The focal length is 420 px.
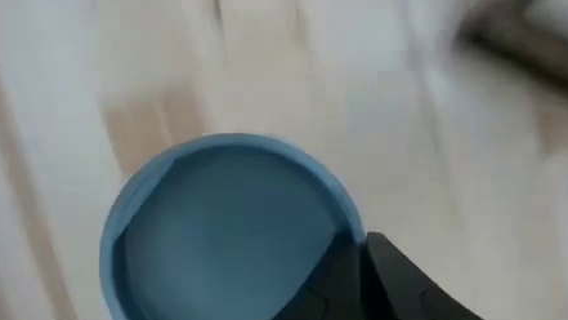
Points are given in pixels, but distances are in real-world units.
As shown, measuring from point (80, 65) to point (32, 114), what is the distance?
28 mm

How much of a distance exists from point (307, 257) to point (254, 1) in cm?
11.2

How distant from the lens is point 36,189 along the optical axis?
17.8 centimetres

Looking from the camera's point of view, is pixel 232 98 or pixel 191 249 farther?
pixel 232 98

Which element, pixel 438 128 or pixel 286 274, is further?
pixel 438 128

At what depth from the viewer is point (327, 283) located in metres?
0.075

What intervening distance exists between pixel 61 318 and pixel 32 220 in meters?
0.043

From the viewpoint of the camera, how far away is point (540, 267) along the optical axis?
0.181 metres

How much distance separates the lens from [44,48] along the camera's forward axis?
176 millimetres

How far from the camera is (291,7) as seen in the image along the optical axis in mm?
177

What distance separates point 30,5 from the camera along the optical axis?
0.176m

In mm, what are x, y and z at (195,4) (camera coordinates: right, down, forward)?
(-36, -63, 176)

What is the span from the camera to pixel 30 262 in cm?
17.9

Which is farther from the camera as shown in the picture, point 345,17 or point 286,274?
point 345,17

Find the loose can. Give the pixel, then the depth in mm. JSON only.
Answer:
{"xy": [215, 225], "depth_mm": 117}

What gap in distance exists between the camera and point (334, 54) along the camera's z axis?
0.178 meters

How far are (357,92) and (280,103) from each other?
1.31 inches

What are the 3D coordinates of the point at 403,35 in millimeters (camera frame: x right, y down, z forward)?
(51, -53, 178)
